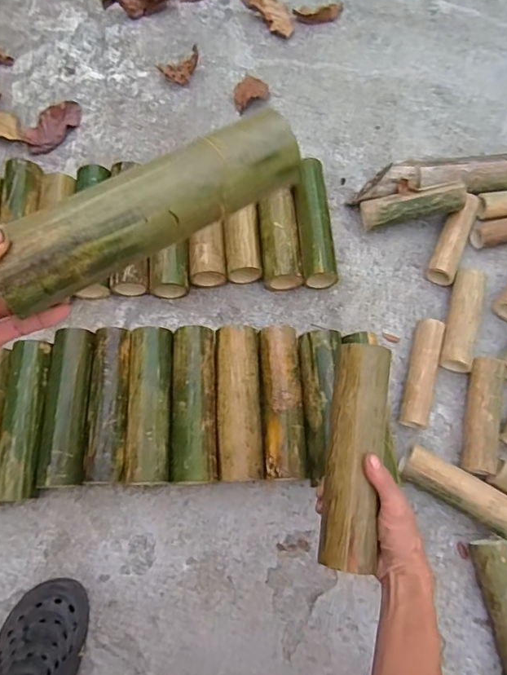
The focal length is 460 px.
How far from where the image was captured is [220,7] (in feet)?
3.510

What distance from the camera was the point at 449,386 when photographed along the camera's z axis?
2.604 ft

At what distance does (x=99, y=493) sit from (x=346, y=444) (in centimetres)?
41.0

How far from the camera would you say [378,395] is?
51.2cm

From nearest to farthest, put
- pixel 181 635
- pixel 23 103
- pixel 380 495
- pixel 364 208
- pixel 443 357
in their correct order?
1. pixel 380 495
2. pixel 181 635
3. pixel 443 357
4. pixel 364 208
5. pixel 23 103

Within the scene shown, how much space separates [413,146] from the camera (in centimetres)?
95.8

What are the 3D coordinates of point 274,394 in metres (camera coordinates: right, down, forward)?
(0.032, 0.086, 0.707)

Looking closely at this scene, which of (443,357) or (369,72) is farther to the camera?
(369,72)

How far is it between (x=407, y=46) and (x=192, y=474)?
104.7 centimetres

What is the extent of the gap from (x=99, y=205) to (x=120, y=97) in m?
0.812

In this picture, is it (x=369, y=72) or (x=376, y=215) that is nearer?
(x=376, y=215)

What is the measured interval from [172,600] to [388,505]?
376mm

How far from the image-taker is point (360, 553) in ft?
1.558

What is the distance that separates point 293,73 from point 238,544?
95.3cm

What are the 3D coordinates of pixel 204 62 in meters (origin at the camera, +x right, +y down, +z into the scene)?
(-0.109, -0.608, 1.008)

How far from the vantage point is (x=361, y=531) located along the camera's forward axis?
1.571 ft

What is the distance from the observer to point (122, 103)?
969 mm

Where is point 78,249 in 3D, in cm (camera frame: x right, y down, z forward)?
(-11.6, -5.8, 30.6)

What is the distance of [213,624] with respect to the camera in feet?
2.150

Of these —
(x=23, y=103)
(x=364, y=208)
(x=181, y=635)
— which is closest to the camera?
(x=181, y=635)

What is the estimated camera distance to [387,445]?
2.297 feet

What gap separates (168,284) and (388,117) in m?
0.608

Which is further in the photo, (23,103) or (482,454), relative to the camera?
(23,103)
